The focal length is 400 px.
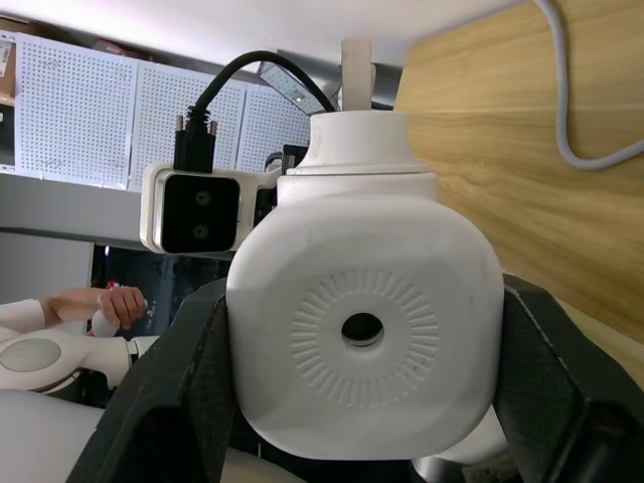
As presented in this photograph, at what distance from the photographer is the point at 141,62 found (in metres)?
1.198

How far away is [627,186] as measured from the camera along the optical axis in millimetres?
244

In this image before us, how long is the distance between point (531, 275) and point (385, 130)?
0.275 meters

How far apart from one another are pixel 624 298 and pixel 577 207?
0.072 meters

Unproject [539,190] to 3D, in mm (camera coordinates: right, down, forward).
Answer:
(174, -43, 313)

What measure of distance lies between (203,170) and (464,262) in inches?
6.19

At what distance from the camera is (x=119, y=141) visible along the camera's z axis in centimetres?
127.5

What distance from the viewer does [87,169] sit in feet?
4.267

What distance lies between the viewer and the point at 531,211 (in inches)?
12.50

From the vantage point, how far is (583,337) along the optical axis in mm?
65

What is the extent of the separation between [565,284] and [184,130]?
0.267 meters

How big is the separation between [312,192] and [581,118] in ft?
0.957

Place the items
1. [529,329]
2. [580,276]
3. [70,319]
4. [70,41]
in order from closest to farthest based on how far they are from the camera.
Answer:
1. [529,329]
2. [580,276]
3. [70,319]
4. [70,41]

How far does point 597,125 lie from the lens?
0.271 m

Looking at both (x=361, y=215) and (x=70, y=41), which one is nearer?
(x=361, y=215)

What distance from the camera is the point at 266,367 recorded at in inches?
3.16

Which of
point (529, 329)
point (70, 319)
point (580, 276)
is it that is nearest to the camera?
point (529, 329)

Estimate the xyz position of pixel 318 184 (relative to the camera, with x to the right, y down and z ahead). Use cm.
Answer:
(-0.1, -1.2, 8.0)

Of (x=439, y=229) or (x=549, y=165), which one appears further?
(x=549, y=165)

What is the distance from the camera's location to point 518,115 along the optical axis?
0.349m

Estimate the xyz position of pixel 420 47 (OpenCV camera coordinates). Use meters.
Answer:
(0.139, -0.282, 0.558)

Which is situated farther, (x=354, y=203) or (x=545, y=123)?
(x=545, y=123)

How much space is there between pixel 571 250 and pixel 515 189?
0.270ft
